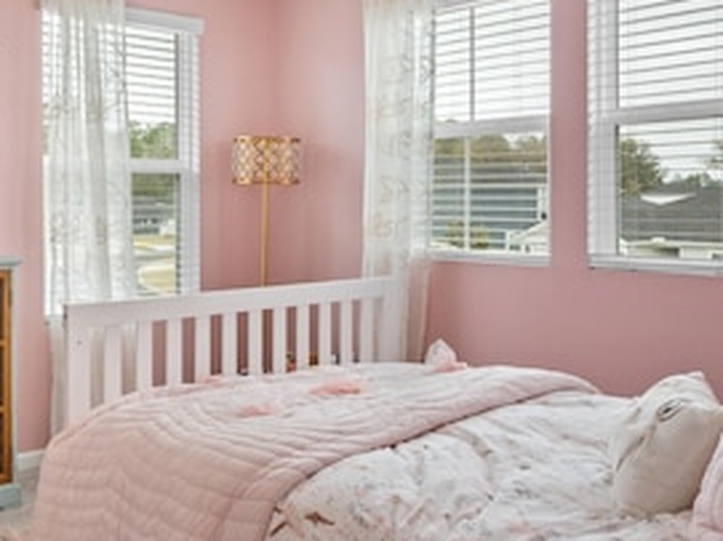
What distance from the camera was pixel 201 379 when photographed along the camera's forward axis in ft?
9.43

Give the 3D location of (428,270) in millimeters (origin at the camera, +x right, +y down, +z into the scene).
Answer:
(265, -10, 3873)

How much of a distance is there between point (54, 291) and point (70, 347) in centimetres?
116

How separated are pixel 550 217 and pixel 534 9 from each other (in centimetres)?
86

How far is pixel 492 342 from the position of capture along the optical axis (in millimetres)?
3816

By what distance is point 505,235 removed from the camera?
3.79 metres

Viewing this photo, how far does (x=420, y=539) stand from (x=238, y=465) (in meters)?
0.44

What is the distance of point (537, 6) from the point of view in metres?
3.60

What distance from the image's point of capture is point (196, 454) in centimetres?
191

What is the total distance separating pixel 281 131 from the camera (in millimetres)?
4599

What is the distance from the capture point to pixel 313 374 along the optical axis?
282 centimetres

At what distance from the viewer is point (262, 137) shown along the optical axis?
4.28m

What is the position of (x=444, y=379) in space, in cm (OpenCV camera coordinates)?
(22, 32, 268)

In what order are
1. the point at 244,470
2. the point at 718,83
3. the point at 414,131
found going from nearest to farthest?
the point at 244,470 < the point at 718,83 < the point at 414,131

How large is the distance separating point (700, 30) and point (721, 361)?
45.7 inches

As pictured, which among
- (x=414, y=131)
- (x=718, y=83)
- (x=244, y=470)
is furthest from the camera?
(x=414, y=131)

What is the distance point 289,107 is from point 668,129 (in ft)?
6.34

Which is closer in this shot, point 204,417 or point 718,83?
point 204,417

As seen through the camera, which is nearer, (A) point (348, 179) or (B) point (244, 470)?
(B) point (244, 470)

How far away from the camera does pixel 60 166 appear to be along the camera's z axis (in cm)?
353

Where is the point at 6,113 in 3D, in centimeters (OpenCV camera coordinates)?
(-155, -69, 339)

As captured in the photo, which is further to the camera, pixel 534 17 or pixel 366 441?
pixel 534 17

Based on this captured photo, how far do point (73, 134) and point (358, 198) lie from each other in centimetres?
146
